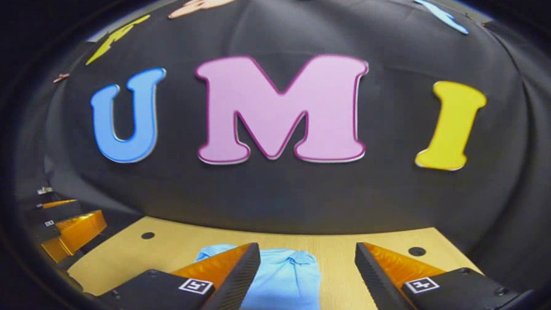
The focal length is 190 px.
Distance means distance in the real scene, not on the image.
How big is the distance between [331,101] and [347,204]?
0.29 m

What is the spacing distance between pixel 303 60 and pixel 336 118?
14.7cm

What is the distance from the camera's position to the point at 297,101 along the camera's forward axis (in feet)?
1.11

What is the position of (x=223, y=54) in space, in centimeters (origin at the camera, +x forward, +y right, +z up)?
(31.1, -11.7, 23.8)

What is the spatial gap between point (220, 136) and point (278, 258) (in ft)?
1.21

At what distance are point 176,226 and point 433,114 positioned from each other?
85.3 cm

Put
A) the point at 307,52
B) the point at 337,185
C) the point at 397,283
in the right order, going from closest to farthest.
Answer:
the point at 397,283
the point at 307,52
the point at 337,185

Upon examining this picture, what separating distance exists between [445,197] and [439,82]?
0.40 metres

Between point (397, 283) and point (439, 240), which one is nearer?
point (397, 283)

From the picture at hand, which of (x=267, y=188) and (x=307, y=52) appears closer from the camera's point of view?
(x=307, y=52)

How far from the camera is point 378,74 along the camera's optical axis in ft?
0.95

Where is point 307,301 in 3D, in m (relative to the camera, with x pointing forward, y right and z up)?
(0.259, 0.050, -0.336)

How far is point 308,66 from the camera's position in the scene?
1.010 feet

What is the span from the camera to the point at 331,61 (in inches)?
11.68

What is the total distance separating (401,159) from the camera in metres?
0.36

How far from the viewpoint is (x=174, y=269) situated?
1.158 feet

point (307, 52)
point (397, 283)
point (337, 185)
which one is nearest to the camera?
point (397, 283)

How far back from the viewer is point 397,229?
450 mm

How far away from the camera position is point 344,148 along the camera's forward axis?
0.37 m

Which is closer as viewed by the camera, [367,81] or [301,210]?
[367,81]

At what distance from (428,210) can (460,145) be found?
26.2 cm

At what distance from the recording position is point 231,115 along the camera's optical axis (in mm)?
366

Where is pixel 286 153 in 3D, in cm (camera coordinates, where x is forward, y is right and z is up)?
(38.8, 2.3, 0.3)
